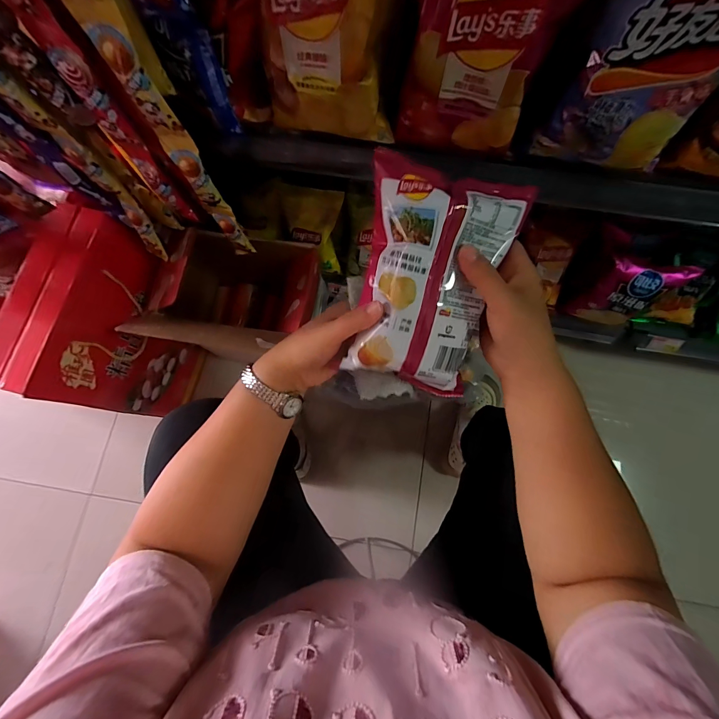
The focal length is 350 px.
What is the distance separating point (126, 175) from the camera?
49.2cm

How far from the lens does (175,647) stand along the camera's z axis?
24.5cm

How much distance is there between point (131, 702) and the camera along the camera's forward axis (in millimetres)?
204

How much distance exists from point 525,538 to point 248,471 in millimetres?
282

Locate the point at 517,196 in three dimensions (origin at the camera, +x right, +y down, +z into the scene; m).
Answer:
(0.129, -0.133, 0.283)

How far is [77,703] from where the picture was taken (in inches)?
7.53

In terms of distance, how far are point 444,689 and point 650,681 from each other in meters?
0.127

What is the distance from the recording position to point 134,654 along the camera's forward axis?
225mm

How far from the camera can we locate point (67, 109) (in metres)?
0.344

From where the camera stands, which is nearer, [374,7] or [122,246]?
[374,7]

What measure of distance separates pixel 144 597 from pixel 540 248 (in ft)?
2.691

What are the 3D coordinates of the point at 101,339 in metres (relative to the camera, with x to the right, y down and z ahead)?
(-0.429, -0.033, 0.578)

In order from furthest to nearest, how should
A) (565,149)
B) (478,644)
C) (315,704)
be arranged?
(565,149) → (478,644) → (315,704)

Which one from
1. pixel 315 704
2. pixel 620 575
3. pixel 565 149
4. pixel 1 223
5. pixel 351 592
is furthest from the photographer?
pixel 1 223

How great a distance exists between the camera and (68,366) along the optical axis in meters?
0.527

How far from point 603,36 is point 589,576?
1.602 ft

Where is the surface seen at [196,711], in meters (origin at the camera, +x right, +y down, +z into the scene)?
(-0.101, 0.220, 0.217)

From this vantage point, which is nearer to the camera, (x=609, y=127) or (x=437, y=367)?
(x=437, y=367)

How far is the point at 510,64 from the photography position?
0.332 metres

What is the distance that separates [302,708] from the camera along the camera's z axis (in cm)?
22.0

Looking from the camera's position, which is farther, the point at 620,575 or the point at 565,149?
the point at 565,149

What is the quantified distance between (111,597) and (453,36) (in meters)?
0.554

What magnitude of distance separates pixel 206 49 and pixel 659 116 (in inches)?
18.15
